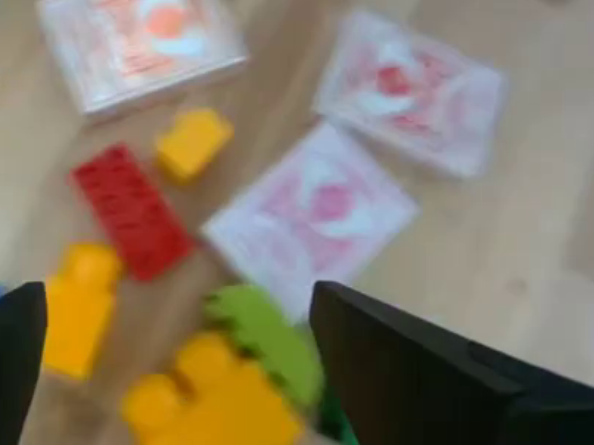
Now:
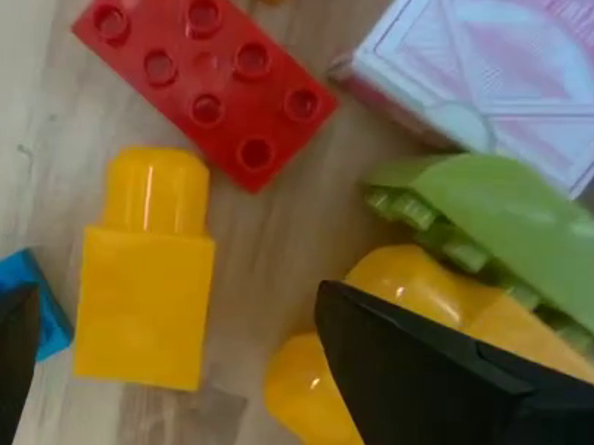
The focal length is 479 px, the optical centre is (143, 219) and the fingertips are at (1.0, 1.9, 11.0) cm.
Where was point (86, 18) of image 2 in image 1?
[79, 169]
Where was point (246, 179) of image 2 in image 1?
[141, 273]
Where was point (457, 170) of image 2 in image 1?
[242, 292]
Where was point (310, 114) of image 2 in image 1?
[178, 247]
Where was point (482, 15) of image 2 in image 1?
[266, 225]
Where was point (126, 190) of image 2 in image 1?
[76, 260]
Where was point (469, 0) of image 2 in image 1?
[261, 216]
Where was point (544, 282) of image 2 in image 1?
[276, 360]
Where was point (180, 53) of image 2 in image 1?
[121, 200]
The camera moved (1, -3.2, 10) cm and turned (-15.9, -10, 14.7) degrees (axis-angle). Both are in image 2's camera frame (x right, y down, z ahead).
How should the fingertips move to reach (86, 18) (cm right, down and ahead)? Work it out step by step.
Match in image 1: (79, 169)
Lens distortion: small
Without the rotation = (79, 169) rotated by (15.9, 10, -14.7) degrees = (132, 38)
Disparity in x = 132 − 86 = 46 px
Pixels from centre = 132 − 143 = -11 px
Depth = (focal length × move right − pixels from centre × move ahead) / disparity = (479 × 1 − (-11) × 10) / 46 = (479 − (-110)) / 46 = 589 / 46 = 12.8 cm
Right of the camera = (x − centre x) × depth / focal length = (86 − 143) × 12.8 / 479 = -1.5 cm
Down from the camera = (y − centre y) × depth / focal length = (18 − 219) × 12.8 / 479 = -5.4 cm
Offset = (right, down, depth) − fingertips = (-1.5, -5.4, 12.8) − (1.0, 1.9, 11.0) = (-2.5, -7.3, 1.8) cm
If I closed now, would that point be between the fingertips? no
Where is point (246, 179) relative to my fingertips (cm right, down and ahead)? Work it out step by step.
Match in image 1: (141, 273)
Lens distortion: small
Without the rotation = (141, 273) rotated by (15.9, 10, -14.7) degrees = (222, 128)
Disparity in y = 128 − 179 = -51 px
Pixels from centre = 128 − 219 = -91 px
Depth = (focal length × move down − pixels from centre × move ahead) / disparity = (479 × (-3.2) − (-91) × 10) / (-51) = (-1532.8 − (-910)) / (-51) = -622.8 / (-51) = 12.2 cm
Right of the camera = (x − centre x) × depth / focal length = (246 − 143) × 12.2 / 479 = 2.6 cm
Down from the camera = (y − centre y) × depth / focal length = (179 − 219) × 12.2 / 479 = -1.0 cm
Offset = (right, down, depth) − fingertips = (2.6, -1.0, 12.2) − (1.0, 1.9, 11.0) = (1.6, -2.9, 1.2) cm
If I closed now, would that point be between the fingertips? no
